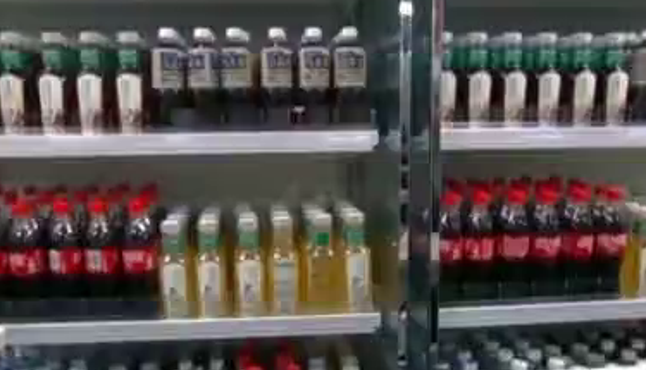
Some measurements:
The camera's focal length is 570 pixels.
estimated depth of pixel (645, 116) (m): 1.26
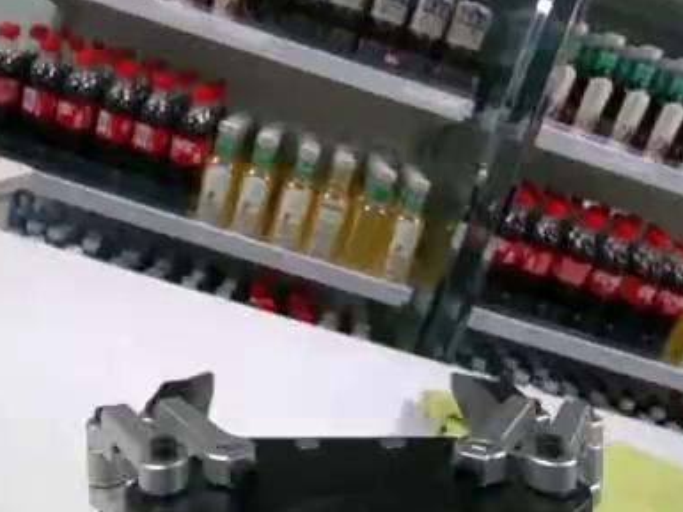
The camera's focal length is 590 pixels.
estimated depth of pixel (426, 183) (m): 1.10
